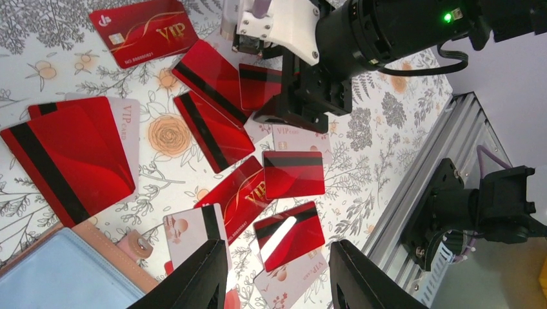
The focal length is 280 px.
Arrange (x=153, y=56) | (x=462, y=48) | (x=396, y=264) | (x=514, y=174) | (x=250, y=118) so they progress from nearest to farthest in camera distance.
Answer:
(x=153, y=56), (x=250, y=118), (x=514, y=174), (x=396, y=264), (x=462, y=48)

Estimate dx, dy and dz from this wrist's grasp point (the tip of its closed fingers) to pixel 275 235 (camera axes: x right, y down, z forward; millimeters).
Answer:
(-1, 55, 209)

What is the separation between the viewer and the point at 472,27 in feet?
0.536

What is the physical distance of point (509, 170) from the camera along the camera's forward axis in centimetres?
35.4

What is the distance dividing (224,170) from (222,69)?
0.109 m

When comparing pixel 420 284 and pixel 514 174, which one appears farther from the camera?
pixel 420 284

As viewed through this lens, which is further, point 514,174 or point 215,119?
point 514,174

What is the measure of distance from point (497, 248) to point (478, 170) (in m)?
0.160

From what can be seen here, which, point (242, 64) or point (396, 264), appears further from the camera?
point (396, 264)

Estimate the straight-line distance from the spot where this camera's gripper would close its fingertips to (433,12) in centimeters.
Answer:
16.9

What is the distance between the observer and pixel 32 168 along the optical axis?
0.205 m

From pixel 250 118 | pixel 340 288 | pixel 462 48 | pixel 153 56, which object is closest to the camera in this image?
pixel 340 288

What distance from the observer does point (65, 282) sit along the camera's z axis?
19.9 cm

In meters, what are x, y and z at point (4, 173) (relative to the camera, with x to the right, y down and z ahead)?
(-0.195, 0.014, 0.199)

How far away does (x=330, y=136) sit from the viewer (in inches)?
14.54

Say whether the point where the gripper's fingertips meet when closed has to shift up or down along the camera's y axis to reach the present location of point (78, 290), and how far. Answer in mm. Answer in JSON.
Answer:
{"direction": "down", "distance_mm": 66}

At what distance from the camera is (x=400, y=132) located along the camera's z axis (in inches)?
17.76

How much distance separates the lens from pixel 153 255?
0.788ft

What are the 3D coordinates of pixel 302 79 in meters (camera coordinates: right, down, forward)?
(0.022, -0.059, 0.220)

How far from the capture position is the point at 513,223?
33.7 centimetres

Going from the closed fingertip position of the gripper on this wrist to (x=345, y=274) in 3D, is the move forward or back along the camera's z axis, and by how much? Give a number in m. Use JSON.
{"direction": "back", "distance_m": 0.021}

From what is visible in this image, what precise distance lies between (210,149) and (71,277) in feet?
0.490

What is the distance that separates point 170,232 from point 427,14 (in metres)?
0.257

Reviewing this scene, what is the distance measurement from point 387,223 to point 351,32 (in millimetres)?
296

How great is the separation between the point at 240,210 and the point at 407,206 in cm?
27.7

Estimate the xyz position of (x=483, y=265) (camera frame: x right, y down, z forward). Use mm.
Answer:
(391, 210, 517)

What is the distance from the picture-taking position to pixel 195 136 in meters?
0.275
